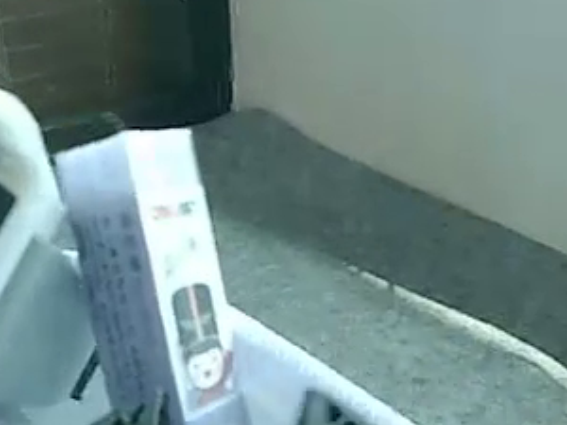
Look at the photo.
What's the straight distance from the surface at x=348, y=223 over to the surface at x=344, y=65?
It comes to 12.5 centimetres.
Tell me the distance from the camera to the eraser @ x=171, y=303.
About 13.3 centimetres.
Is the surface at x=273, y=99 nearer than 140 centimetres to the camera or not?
Yes
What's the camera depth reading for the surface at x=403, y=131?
57.5 centimetres, roughly.
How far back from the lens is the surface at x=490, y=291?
Its depth is about 46.7 centimetres.
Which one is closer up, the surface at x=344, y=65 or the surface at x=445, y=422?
That would be the surface at x=445, y=422.
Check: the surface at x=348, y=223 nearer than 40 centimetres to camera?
No
